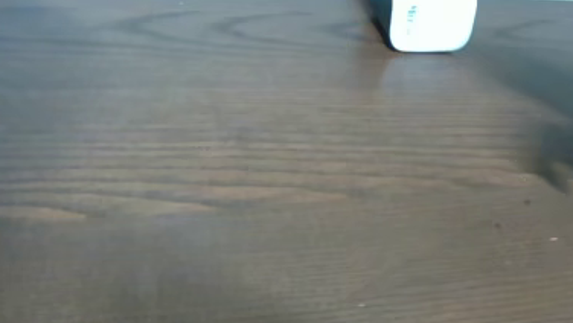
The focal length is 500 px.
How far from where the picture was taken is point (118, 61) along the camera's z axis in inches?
17.48

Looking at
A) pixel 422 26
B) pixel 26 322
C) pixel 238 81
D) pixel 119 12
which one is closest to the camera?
pixel 26 322

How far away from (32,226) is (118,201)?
4.7cm

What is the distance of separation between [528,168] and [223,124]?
236 mm

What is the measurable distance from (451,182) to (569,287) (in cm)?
10.7

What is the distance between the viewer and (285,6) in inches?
21.90

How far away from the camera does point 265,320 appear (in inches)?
10.03

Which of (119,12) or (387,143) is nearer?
(387,143)

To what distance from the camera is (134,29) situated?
1.606 ft

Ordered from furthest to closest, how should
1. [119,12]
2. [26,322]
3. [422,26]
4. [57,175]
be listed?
[119,12] > [422,26] > [57,175] > [26,322]

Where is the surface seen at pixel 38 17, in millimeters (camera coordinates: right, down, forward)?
(-224, -131, 496)

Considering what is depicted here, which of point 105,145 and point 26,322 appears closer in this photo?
point 26,322

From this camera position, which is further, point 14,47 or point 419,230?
point 14,47

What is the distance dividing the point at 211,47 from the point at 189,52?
2.1cm

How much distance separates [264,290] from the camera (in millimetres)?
270

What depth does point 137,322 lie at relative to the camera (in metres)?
0.252

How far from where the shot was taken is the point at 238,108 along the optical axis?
0.401 metres

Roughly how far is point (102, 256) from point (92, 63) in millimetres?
213

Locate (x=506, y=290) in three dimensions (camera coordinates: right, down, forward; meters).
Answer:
(0.130, 0.076, 0.274)

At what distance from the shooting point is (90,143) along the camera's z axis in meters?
0.358

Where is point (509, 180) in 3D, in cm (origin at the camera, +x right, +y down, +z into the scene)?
(16.6, 1.4, 35.1)

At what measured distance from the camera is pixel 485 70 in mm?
479

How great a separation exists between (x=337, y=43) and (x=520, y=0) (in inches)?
11.98
